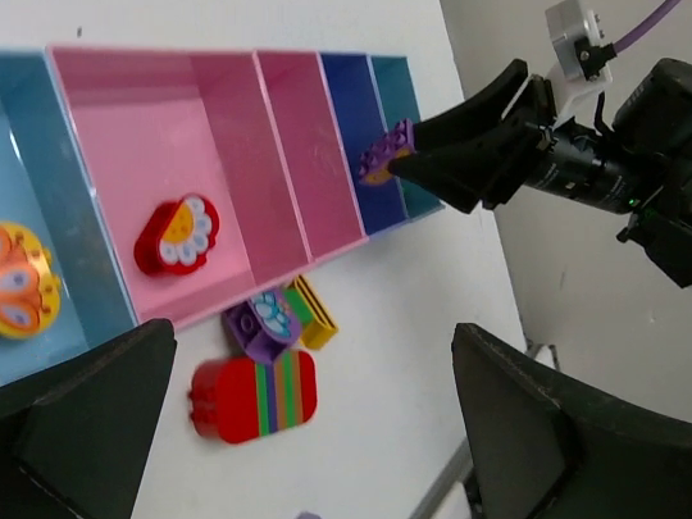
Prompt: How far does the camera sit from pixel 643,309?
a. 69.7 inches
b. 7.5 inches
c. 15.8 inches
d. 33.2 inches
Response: d

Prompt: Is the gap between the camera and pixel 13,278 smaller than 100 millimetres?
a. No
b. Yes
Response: a

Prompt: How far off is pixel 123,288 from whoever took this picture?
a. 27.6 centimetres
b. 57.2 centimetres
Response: a

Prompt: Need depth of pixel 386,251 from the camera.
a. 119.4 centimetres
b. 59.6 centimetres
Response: b

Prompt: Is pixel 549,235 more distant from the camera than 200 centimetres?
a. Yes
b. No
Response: b

